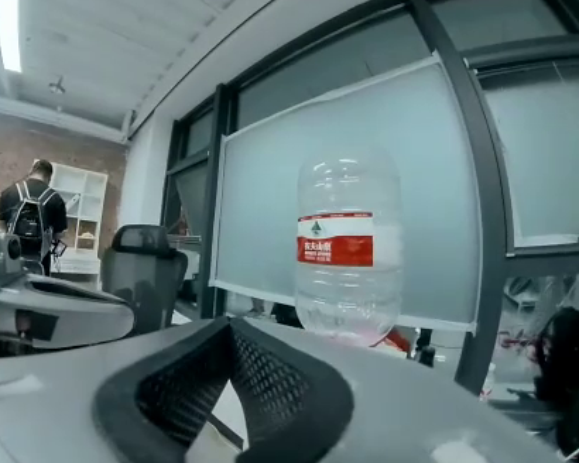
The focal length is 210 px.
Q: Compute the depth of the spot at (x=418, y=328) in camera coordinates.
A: 0.87 m
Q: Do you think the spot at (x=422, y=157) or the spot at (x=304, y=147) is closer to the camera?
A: the spot at (x=422, y=157)
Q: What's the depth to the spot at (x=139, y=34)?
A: 1.09 m
